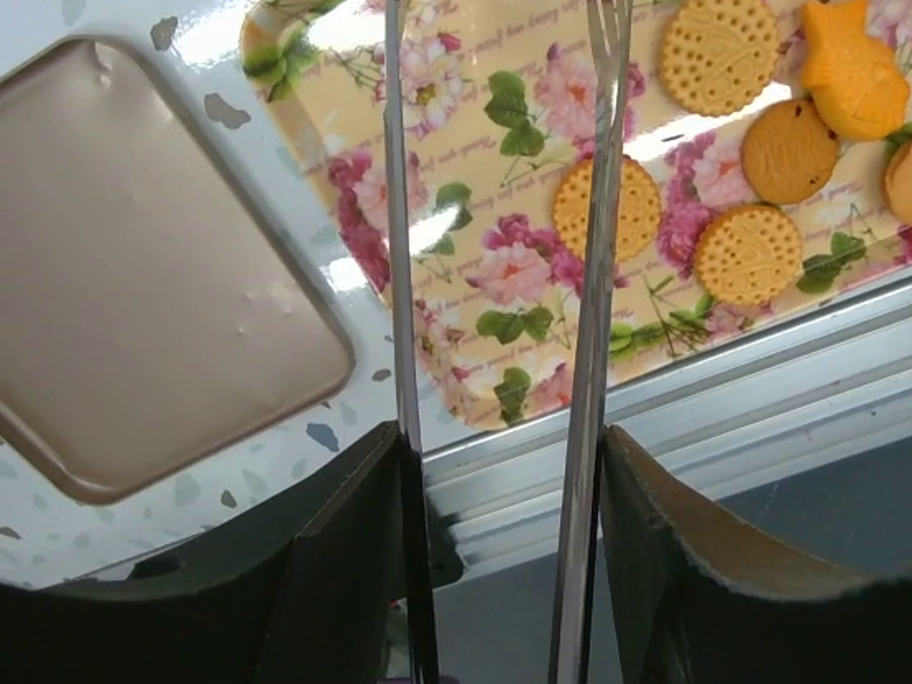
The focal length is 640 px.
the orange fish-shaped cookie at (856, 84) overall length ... 2.3 inches
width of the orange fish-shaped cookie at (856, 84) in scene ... 1.4 inches
